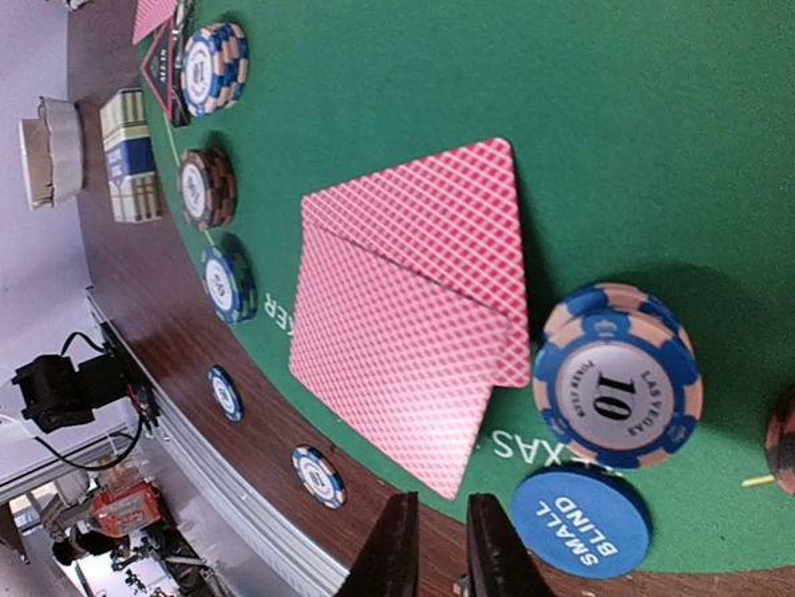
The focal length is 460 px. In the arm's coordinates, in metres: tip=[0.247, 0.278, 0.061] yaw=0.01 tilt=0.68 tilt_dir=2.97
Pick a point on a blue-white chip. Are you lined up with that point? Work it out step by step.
Blue-white chip: pixel (581, 520)
Going straight down, the gripper lands at: (539, 419)
Offset right in the picture ≈ 0.020 m
Offset up in the picture ≈ -0.031 m
Picture right, in the arm's axes = (cos(yaw), sin(yaw)) = (cos(0.01), sin(0.01)) = (1.000, 0.010)
Picture up, in the arm's axes = (-sin(yaw), cos(yaw)) = (-0.010, 1.000)
Move = offset right · picture right + offset up · picture up = 0.020 · (1.000, 0.010) + (-0.031) · (-0.010, 1.000) = (0.020, -0.031) m
Goal = tip + move = (0.247, 0.278) + (0.020, -0.031) = (0.267, 0.247) m
Distance to move = √(0.020² + (-0.031)²) = 0.037 m
Lined up (within 0.02 m)? 0.037 ≥ 0.02, so no
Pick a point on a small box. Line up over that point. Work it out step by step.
Small box: pixel (131, 172)
Going straight down, the gripper lands at: (539, 419)
Offset right in the picture ≈ -0.273 m
Offset up in the picture ≈ 0.074 m
Picture right, in the arm's axes = (cos(yaw), sin(yaw)) = (cos(0.01), sin(0.01)) = (1.000, 0.010)
Picture up, in the arm's axes = (-sin(yaw), cos(yaw)) = (-0.010, 1.000)
Move = offset right · picture right + offset up · picture up = -0.273 · (1.000, 0.010) + 0.074 · (-0.010, 1.000) = (-0.274, 0.071) m
Goal = tip + move = (0.247, 0.278) + (-0.274, 0.071) = (-0.027, 0.349) m
Distance to move = √((-0.274)² + 0.071²) = 0.283 m
Lined up to begin with (within 0.02 m)? 0.283 ≥ 0.02, so no
